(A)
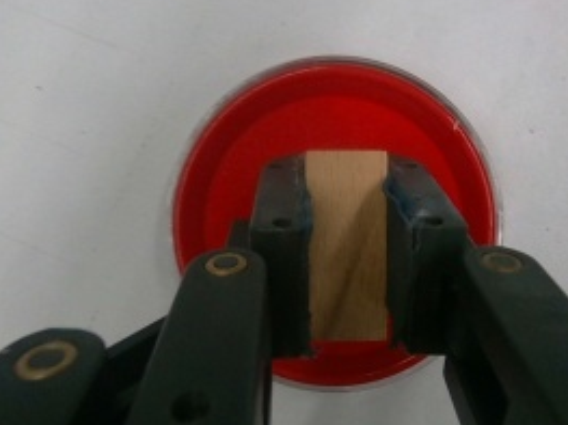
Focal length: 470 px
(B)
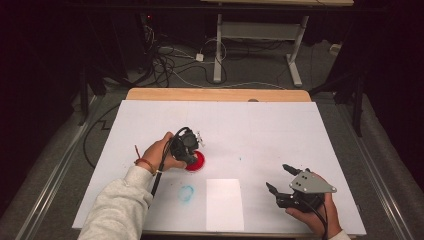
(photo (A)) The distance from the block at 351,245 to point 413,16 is 6.7 centimeters.
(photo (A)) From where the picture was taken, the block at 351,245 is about 9.3 centimeters away.
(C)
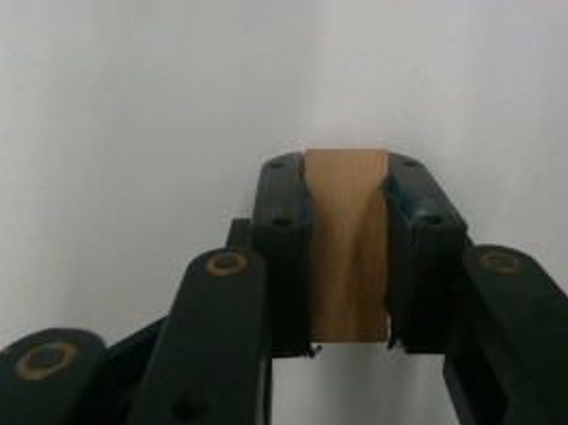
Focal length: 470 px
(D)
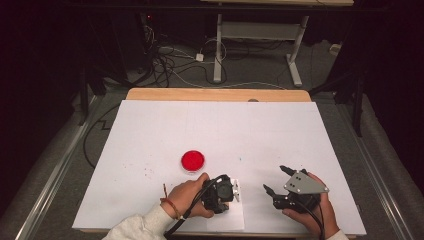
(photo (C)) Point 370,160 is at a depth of 9.1 centimeters.
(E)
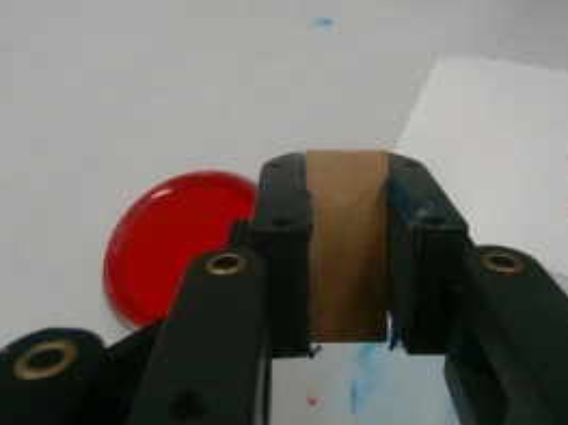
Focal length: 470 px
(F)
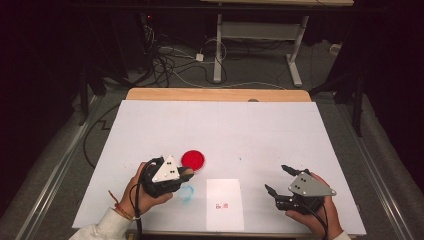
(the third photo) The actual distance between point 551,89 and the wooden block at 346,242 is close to 6.0 centimeters.
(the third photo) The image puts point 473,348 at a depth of 6.7 centimeters.
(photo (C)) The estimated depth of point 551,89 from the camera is 10.2 centimeters.
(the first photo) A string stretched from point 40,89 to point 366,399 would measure 12.3 centimeters.
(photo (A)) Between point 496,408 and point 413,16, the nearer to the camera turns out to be point 496,408.
